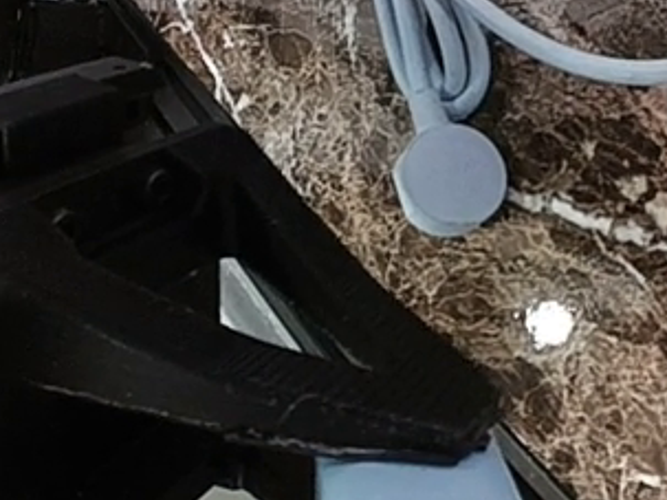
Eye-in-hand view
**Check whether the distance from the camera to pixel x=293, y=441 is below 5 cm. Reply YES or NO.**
NO

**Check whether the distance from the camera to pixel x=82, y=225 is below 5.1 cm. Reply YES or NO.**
NO

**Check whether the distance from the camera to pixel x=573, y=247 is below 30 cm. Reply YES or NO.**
YES

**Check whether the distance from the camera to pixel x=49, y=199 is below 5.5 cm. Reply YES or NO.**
NO

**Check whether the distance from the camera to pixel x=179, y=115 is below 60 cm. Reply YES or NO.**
YES

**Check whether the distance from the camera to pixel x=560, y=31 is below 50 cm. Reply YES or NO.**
YES

